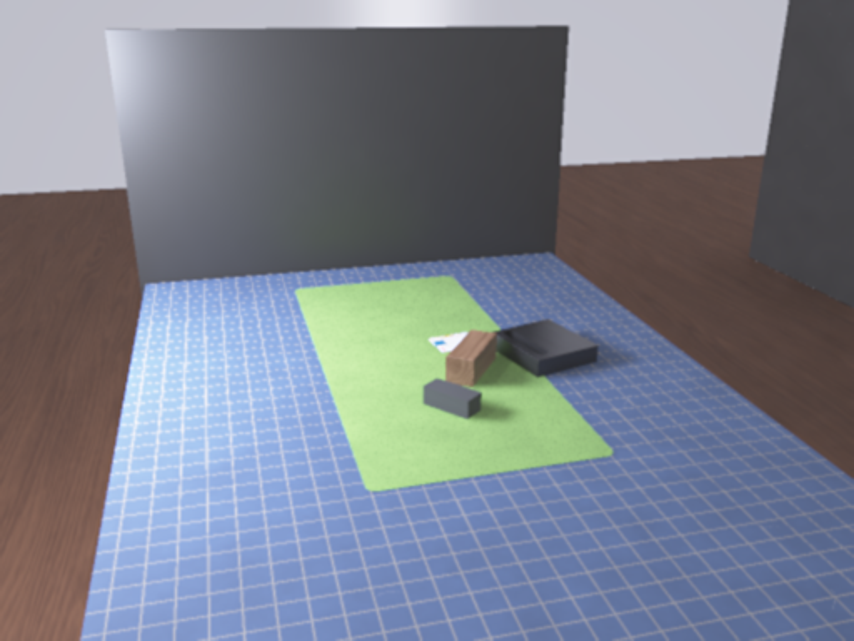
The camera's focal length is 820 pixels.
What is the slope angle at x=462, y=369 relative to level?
90 deg

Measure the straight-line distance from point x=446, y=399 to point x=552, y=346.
21.9 cm

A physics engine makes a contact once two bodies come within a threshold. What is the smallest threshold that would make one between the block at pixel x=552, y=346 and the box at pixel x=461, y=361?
1.4 cm

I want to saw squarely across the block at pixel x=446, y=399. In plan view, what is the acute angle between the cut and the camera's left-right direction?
53 deg

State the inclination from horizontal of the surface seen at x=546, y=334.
0 deg

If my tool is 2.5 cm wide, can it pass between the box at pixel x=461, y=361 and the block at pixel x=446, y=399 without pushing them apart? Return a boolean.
true

